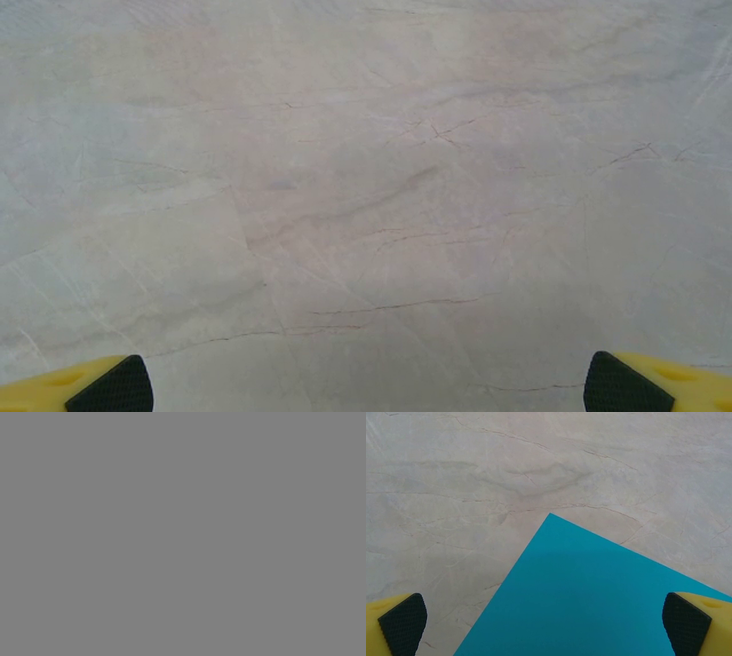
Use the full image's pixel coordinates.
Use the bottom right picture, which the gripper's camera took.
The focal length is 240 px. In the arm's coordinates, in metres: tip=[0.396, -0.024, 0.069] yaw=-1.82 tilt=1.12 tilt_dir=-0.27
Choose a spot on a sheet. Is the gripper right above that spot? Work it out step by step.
Sheet: at (595, 600)
Going straight down, the gripper lands at: (538, 636)
Gap right in the picture ≈ 0.033 m
Gap up in the picture ≈ 0.019 m
Picture right, in the arm's axes = (cos(yaw), sin(yaw)) = (cos(-1.82), sin(-1.82)) = (-0.247, -0.969)
Picture up, in the arm's axes = (-sin(yaw), cos(yaw)) = (0.969, -0.247)
Move = gap right · picture right + gap up · picture up = 0.033 · (-0.247, -0.969) + 0.019 · (0.969, -0.247) = (0.010, -0.037) m
New position = tip + move = (0.396, -0.024) + (0.010, -0.037) = (0.406, -0.061) m
Distance to move = √(0.010² + (-0.037)²) = 0.038 m
Lined up (within 0.02 m)? 0.038 ≥ 0.02, so no
